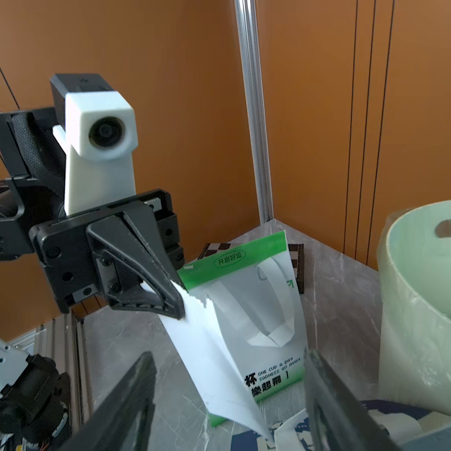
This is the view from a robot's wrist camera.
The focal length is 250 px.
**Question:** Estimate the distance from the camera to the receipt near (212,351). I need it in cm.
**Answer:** ~14.2 centimeters.

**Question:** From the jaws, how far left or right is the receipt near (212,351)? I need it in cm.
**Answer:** 1.1 centimeters to the left.

